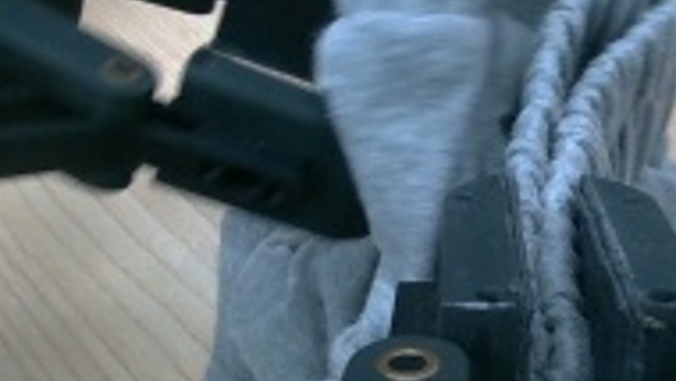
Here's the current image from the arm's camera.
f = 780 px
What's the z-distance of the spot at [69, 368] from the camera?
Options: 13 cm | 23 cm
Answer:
23 cm
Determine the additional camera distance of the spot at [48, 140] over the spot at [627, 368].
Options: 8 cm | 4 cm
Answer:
4 cm
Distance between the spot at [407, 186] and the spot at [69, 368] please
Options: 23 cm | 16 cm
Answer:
16 cm
